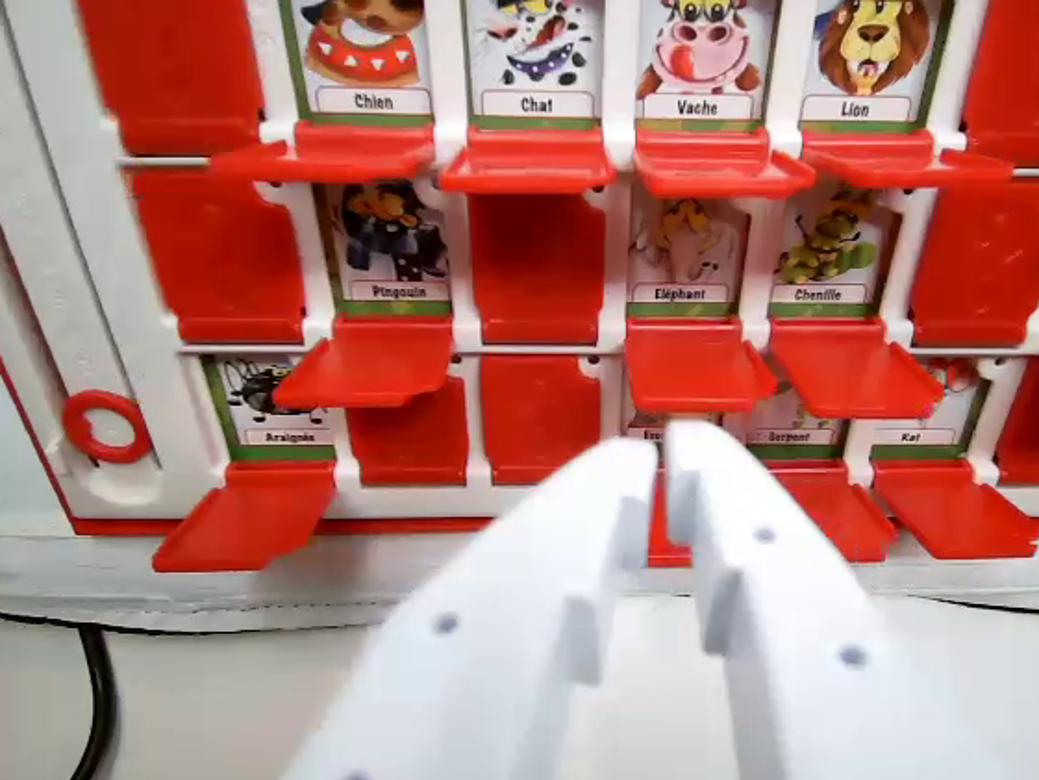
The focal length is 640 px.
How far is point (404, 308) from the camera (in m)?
0.142
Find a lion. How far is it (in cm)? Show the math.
Location: (875, 41)
Endpoints: (839, 3), (908, 72)
Span in the image = sqrt((908 - 839)^2 + (72 - 3)^2) = 98 px
True span ≈ 1.9 cm
Depth = focal length * true span / span in the image = 640 * 1.9 / 98 = 12.4 cm
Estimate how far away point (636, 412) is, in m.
0.154
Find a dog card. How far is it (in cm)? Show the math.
Location: (352, 15)
Endpoints: (286, 42), (425, 42)
Span in the image = 425 - 286 = 139 px
True span ≈ 2.5 cm
Depth = focal length * true span / span in the image = 640 * 2.5 / 139 = 11.5 cm
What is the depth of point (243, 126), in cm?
11.8
